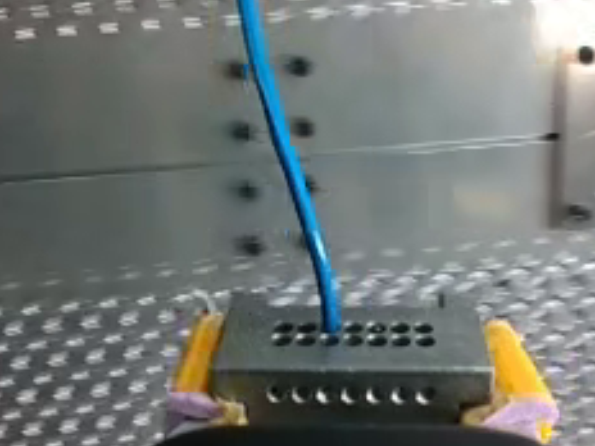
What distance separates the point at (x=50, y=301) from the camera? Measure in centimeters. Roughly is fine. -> It's roughly 42 centimeters from the lens.
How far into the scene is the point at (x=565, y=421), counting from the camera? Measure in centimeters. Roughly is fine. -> 43 centimeters, roughly.
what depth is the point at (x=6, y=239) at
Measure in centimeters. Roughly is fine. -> It's about 41 centimeters away.
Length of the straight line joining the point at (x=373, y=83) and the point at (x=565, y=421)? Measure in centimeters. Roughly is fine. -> Roughly 22 centimeters in a straight line.
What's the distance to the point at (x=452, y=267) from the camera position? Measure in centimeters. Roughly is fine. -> The depth is 41 centimeters.
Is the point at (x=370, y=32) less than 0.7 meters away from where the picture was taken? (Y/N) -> Y
